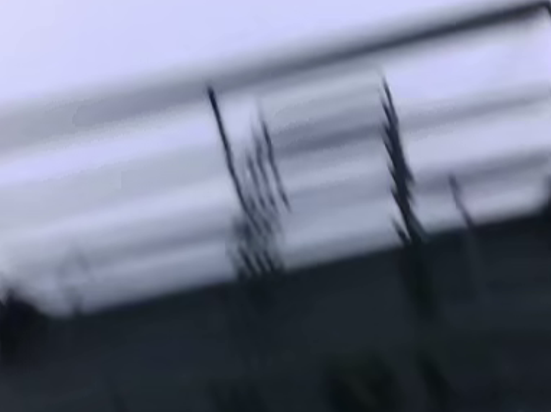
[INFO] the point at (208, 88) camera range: 545 mm
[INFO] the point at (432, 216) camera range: 573 mm
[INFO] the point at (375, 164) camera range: 569 mm
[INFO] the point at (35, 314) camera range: 627 mm
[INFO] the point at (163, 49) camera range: 536 mm
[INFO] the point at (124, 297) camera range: 622 mm
